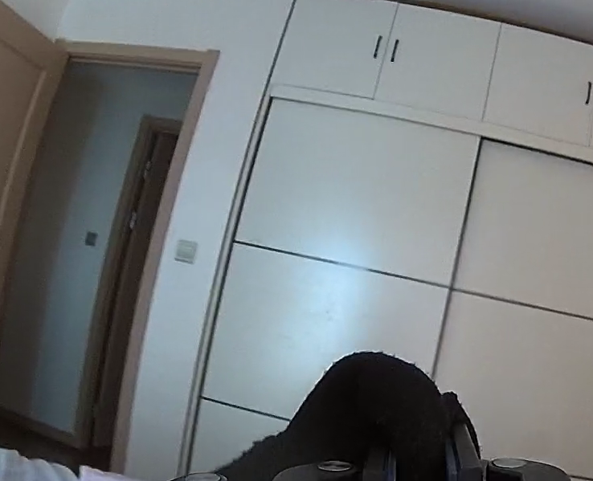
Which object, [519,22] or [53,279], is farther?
[53,279]

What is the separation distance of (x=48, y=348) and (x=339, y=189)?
2023mm

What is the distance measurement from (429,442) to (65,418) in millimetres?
3543

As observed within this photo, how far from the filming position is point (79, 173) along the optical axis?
133.73 inches

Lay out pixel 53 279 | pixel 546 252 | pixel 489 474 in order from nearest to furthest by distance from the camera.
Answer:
1. pixel 489 474
2. pixel 546 252
3. pixel 53 279

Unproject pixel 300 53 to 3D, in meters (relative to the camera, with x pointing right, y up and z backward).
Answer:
(-0.007, 0.814, -2.522)

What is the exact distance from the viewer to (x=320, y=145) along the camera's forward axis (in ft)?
7.99

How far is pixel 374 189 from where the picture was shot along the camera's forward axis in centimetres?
237.0

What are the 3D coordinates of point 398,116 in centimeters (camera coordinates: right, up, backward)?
(40.6, 51.4, -240.6)

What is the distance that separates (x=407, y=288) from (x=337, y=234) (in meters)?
0.35

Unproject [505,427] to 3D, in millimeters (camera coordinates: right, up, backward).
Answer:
(793, -721, -2112)

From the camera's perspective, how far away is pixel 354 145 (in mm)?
2415

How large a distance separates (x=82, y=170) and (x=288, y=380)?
1.94m

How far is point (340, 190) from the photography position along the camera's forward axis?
2389 mm

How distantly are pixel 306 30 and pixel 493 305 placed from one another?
1.43 metres

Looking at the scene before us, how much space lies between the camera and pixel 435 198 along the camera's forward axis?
232.8cm

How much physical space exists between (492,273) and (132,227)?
80.49 inches

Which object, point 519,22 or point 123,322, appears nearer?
point 519,22

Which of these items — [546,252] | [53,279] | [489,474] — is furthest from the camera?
[53,279]

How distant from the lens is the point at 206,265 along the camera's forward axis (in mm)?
2395

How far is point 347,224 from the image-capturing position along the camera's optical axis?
235.8cm

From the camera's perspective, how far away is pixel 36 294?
10.884ft
